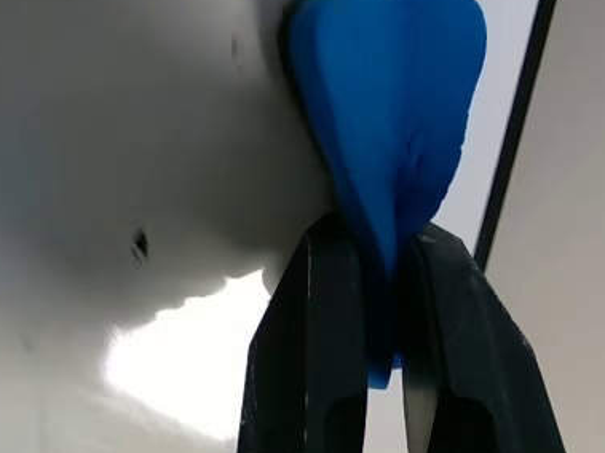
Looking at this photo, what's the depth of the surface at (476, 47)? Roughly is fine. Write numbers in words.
Four inches.

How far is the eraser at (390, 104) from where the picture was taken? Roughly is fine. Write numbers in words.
Four inches.

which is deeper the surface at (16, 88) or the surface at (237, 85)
The surface at (237, 85).

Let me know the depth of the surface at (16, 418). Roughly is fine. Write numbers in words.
Five inches.

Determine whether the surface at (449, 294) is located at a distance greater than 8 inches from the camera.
No.

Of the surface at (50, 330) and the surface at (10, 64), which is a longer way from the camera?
The surface at (50, 330).

